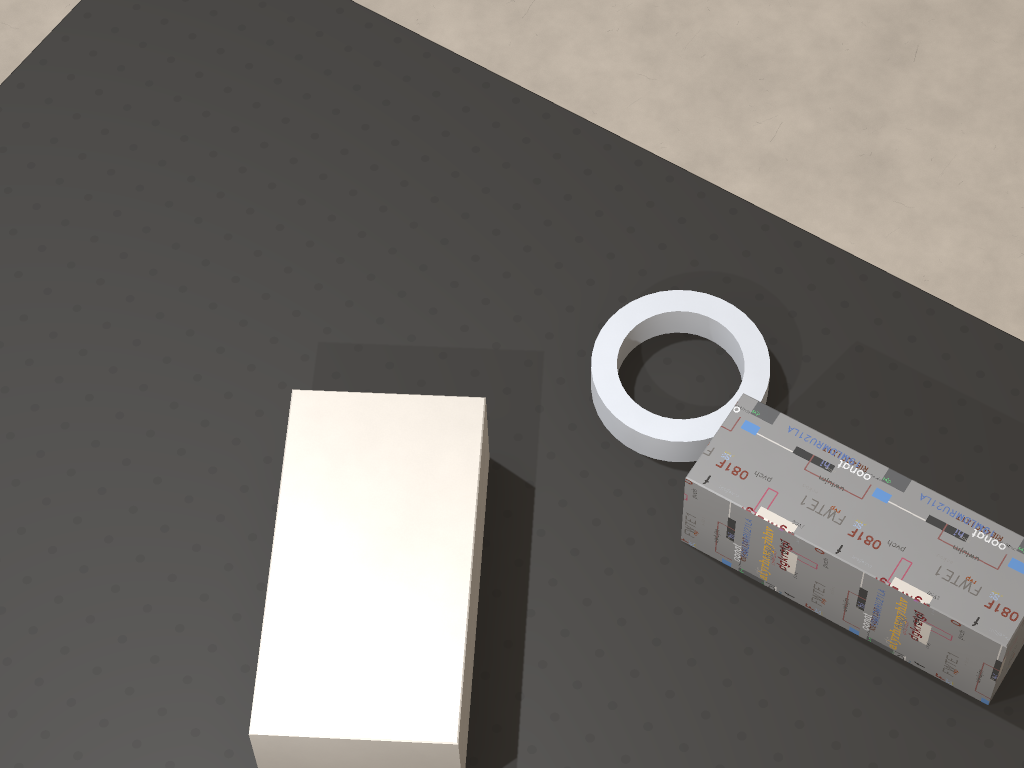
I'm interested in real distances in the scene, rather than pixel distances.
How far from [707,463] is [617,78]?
1.314 metres

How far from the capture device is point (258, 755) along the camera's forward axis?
4.499 ft

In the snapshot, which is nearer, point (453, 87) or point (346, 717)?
point (346, 717)

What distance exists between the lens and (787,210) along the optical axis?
258.7 centimetres

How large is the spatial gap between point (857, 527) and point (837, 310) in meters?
0.206

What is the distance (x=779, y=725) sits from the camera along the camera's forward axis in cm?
141.7

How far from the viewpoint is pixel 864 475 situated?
141.3 centimetres

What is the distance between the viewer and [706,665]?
56.59 inches

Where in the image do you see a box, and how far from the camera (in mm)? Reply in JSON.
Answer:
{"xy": [860, 546], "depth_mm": 1390}

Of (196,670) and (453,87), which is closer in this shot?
(196,670)

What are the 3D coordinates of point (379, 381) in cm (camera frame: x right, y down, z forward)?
(-8.0, -0.2, 154.1)

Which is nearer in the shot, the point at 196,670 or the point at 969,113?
the point at 196,670

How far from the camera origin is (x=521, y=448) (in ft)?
4.968

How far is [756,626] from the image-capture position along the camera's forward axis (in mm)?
1449

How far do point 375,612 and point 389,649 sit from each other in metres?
0.024

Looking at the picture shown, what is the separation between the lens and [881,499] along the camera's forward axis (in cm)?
140.5

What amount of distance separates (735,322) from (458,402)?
18.8 centimetres

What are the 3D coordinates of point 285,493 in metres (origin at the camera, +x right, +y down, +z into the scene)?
(-0.127, 0.061, 1.423)
